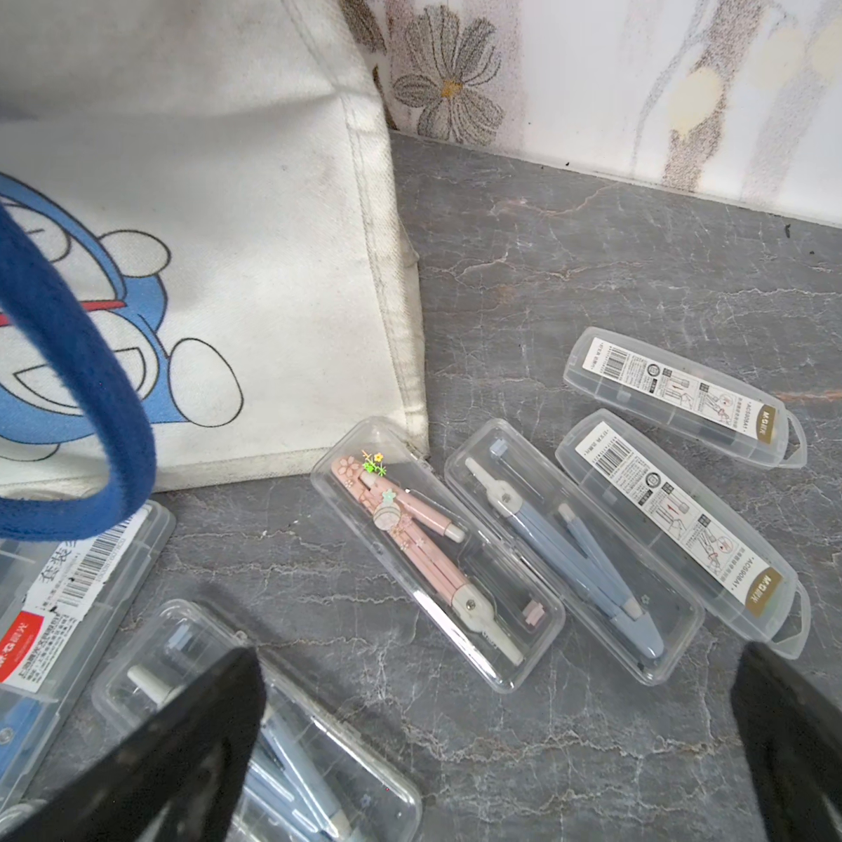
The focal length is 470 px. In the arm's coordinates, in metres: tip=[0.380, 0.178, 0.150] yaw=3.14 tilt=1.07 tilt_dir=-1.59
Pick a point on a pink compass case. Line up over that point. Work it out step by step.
Pink compass case: at (436, 561)
Going straight down, the gripper lands at: (484, 724)
Error right in the image ≈ -0.024 m
Error up in the image ≈ 0.062 m
Image right, in the arm's axes = (cos(yaw), sin(yaw)) = (cos(3.14), sin(3.14)) = (-1.000, 0.002)
Image up, in the arm's axes = (-sin(yaw), cos(yaw)) = (-0.002, -1.000)
Move = error right × image right + error up × image up = -0.024 × (-1.000, 0.002) + 0.062 × (-0.002, -1.000) = (0.024, -0.062) m
New position = tip + move = (0.380, 0.178) + (0.024, -0.062) = (0.404, 0.116) m
Distance to move = √(0.024² + (-0.062)²) = 0.066 m
Lined up to begin with (within 0.02 m)? 0.066 ≥ 0.02, so no
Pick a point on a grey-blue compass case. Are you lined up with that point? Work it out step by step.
Grey-blue compass case: at (570, 555)
Going straight down, the gripper lands at: (484, 724)
Error right in the image ≈ 0.043 m
Error up in the image ≈ 0.068 m
Image right, in the arm's axes = (cos(yaw), sin(yaw)) = (cos(3.14), sin(3.14)) = (-1.000, 0.002)
Image up, in the arm's axes = (-sin(yaw), cos(yaw)) = (-0.002, -1.000)
Move = error right × image right + error up × image up = 0.043 × (-1.000, 0.002) + 0.068 × (-0.002, -1.000) = (-0.043, -0.068) m
New position = tip + move = (0.380, 0.178) + (-0.043, -0.068) = (0.337, 0.110) m
Distance to move = √((-0.043)² + (-0.068)²) = 0.080 m
Lined up (within 0.02 m)? 0.080 ≥ 0.02, so no
